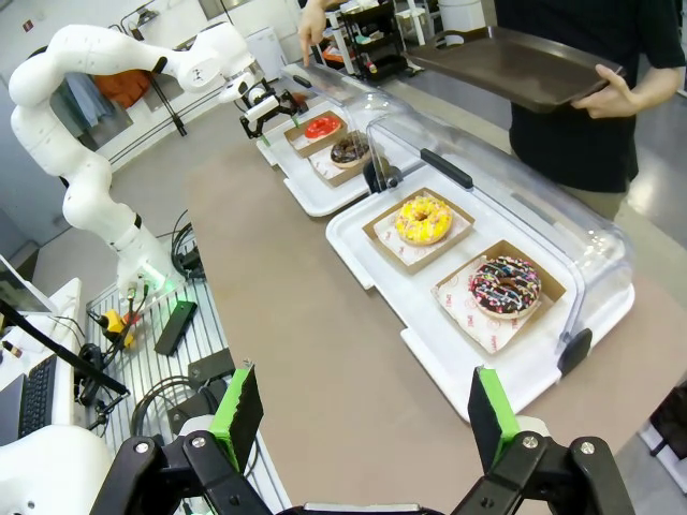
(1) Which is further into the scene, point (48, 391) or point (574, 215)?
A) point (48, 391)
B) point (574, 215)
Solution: A
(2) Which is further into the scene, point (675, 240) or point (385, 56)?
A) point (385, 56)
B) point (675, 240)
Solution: A
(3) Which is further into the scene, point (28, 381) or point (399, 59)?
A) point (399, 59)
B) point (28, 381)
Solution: A
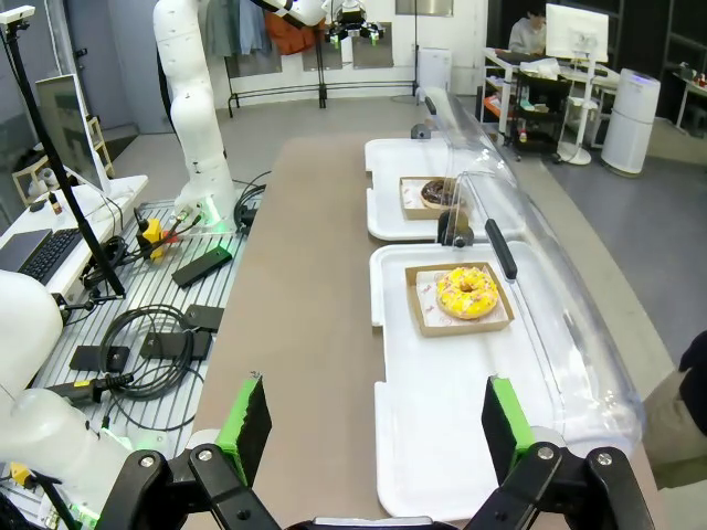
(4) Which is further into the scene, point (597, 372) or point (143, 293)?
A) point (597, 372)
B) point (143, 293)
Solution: B
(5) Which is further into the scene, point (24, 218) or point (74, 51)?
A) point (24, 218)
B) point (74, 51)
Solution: B
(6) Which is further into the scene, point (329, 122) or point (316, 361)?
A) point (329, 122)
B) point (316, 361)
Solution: A
